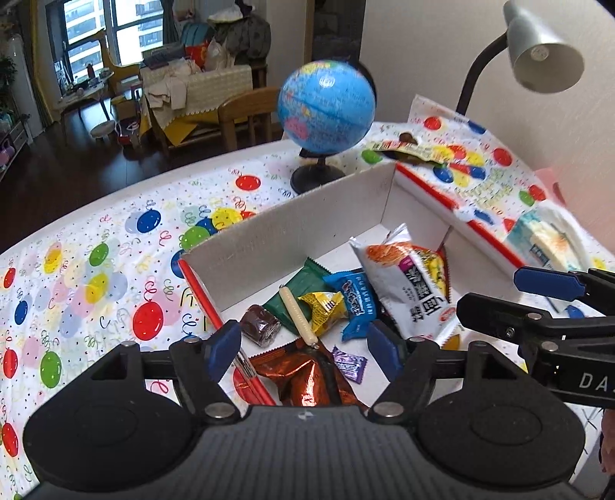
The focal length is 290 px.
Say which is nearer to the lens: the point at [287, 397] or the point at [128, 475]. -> point at [128, 475]
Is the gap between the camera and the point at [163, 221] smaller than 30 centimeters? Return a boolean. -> false
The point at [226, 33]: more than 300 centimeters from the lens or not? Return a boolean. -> false
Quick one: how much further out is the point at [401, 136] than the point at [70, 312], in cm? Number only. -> 29.5
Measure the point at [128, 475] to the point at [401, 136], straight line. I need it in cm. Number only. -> 68.2
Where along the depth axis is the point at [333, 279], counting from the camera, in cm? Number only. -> 30.9
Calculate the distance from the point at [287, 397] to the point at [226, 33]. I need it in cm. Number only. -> 211.5
